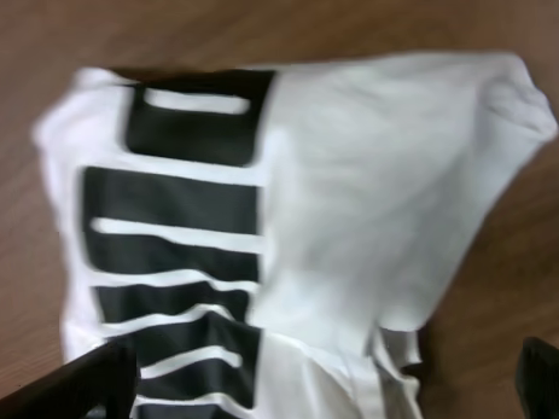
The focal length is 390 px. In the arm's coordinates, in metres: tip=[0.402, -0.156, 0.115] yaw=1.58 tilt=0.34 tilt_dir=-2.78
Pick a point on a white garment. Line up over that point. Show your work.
White garment: at (400, 137)
Where the gripper would land: (352, 262)
Gap right in the image: about 0.021 m
Gap up in the image: about 0.059 m
Image right, in the arm's axes = (cos(yaw), sin(yaw)) = (cos(1.58), sin(1.58)) = (-0.009, 1.000)
Image up, in the arm's axes = (-sin(yaw), cos(yaw)) = (-1.000, -0.009)
Move = gap right * image right + gap up * image up = 0.021 * (-0.009, 1.000) + 0.059 * (-1.000, -0.009) = (-0.059, 0.020) m
Target = tip + move = (0.402, -0.156) + (-0.059, 0.020) = (0.343, -0.136) m
Length of the move = sqrt((-0.059)^2 + 0.020^2) = 0.062 m
Lined up before moving (within 0.02 m)? 0.062 >= 0.02, so no
